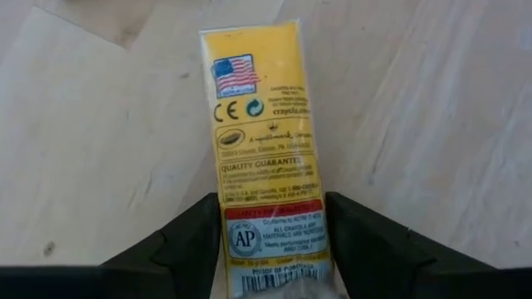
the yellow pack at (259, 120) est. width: 1 inch
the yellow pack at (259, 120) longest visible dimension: 3 inches
